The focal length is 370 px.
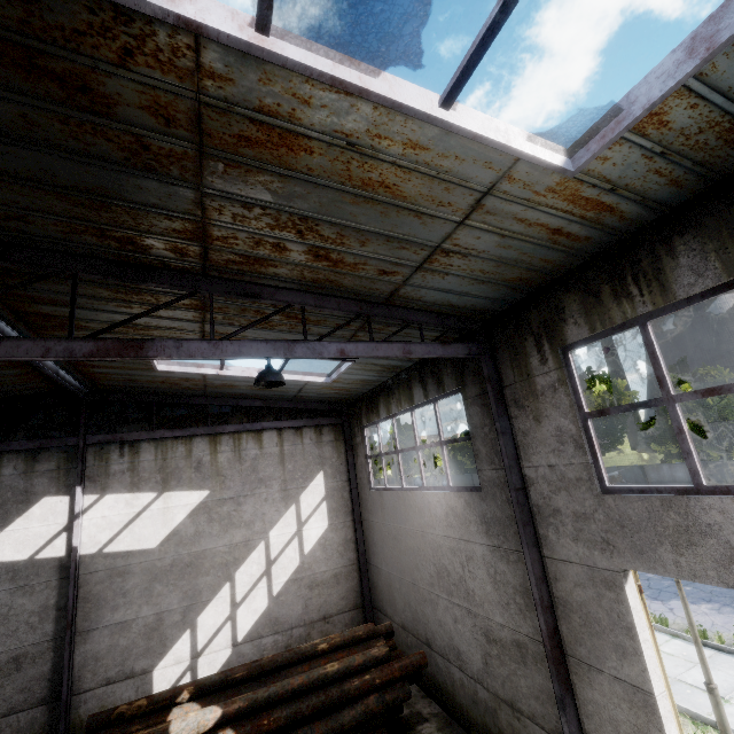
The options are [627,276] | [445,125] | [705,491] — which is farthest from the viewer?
[627,276]

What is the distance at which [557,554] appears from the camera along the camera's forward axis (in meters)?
5.55

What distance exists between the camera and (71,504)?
32.6 feet

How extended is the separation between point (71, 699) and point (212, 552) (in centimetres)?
414

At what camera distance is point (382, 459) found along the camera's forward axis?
11.2m

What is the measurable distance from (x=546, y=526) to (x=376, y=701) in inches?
202

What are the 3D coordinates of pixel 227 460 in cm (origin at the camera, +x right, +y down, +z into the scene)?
(-445, 299, 1173)

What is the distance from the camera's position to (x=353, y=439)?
13164mm

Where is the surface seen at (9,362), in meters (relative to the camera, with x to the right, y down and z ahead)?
(-7.59, -0.09, 7.79)

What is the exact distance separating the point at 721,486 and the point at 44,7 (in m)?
6.79

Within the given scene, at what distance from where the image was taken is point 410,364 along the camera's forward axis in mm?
9320

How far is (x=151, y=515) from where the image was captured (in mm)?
10555

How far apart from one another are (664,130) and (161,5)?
155 inches

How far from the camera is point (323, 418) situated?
13.2 meters

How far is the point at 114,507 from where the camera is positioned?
1027 centimetres

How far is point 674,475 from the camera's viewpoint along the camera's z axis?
18.6 m

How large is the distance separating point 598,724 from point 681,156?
705cm

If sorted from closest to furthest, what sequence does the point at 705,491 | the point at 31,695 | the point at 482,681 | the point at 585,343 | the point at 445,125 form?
the point at 445,125, the point at 705,491, the point at 585,343, the point at 482,681, the point at 31,695

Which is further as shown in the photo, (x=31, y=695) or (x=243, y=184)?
(x=31, y=695)

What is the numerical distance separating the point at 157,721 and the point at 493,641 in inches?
243

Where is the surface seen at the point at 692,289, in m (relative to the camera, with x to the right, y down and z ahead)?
(3.52, -0.84, 3.97)

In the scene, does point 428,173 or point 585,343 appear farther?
point 585,343
